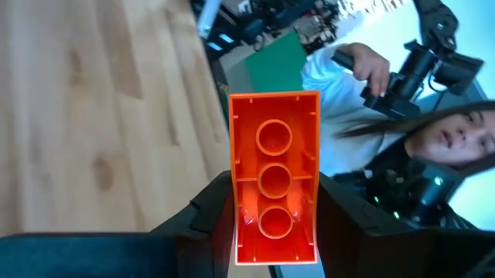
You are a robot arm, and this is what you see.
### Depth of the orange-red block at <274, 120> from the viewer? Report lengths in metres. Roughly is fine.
Maybe 0.09 m.

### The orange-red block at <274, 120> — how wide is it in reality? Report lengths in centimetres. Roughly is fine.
I'd put it at 3 cm.

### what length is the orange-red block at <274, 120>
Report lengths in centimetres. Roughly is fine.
It comes to about 6 cm.

